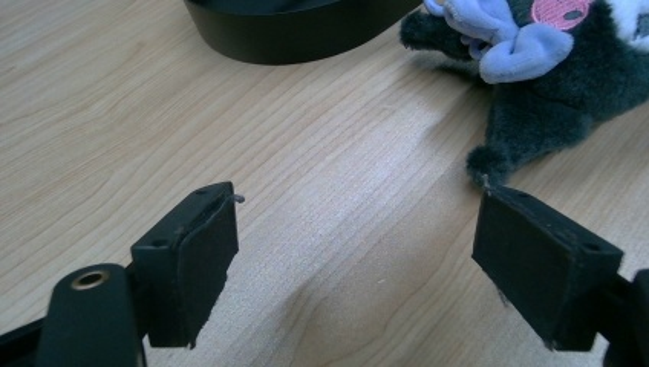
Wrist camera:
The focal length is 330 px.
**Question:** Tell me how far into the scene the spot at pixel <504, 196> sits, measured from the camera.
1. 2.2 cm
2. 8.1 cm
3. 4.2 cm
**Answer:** 2

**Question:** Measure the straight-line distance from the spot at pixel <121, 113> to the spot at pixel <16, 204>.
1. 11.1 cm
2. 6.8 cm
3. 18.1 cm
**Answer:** 2

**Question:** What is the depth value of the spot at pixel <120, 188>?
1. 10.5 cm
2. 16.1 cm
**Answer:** 2

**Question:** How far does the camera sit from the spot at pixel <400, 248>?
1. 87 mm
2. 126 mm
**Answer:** 2

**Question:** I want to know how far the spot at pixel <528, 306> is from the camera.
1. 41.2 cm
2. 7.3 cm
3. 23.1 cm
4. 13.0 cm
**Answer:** 2

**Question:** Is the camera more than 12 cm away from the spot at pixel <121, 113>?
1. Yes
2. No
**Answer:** 1

